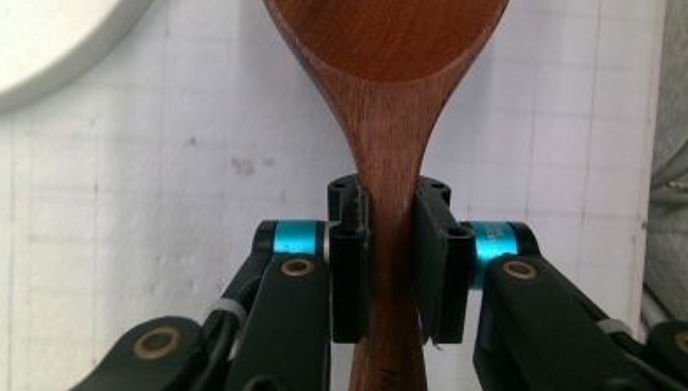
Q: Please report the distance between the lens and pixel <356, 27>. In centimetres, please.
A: 7.8
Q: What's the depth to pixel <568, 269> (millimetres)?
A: 152
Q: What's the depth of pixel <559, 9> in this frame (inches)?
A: 5.7
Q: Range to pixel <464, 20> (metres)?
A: 0.079
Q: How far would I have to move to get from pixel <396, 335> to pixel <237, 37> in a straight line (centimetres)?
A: 11.9
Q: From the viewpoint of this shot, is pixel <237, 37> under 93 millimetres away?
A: No
